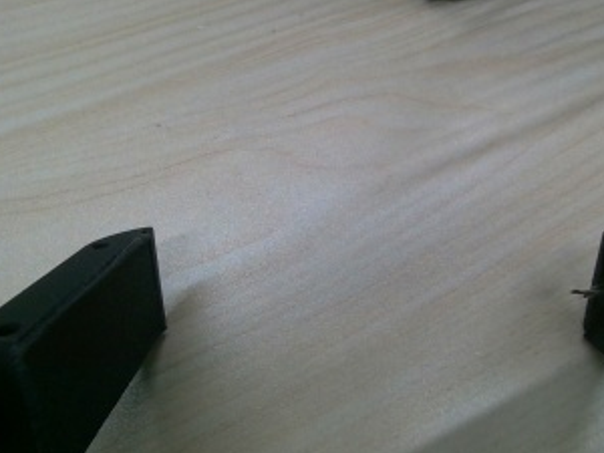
(1) Could you estimate how far the spot at x=317, y=222 is from the camera? Use a full sentence.
Solution: Along the camera's viewing axis, the spot at x=317, y=222 is 4.3 inches out.
(2) Between the spot at x=490, y=397 and the spot at x=250, y=3, which is nearer the lens? Use a full sentence.
Solution: From the camera's viewpoint, the closer of the spot at x=250, y=3 and the spot at x=490, y=397 is the spot at x=490, y=397.
(3) If I drew a straight line from the spot at x=317, y=222 to the spot at x=182, y=186, how long would it be? Reply in plain English.
Solution: Straight-line distance, the spot at x=317, y=222 to the spot at x=182, y=186: 1.5 inches.
(4) depth from camera for the spot at x=582, y=168
Use a full sentence.
Solution: Seen from the camera, the spot at x=582, y=168 lies at a depth of 4.4 inches.
(5) Depth to the spot at x=488, y=419, please. Use a full sentence.
Solution: From the lens, the spot at x=488, y=419 is about 3.5 inches away.
(6) Are the camera and the spot at x=182, y=186 less than 10 inches apart? Return a boolean.
Solution: True
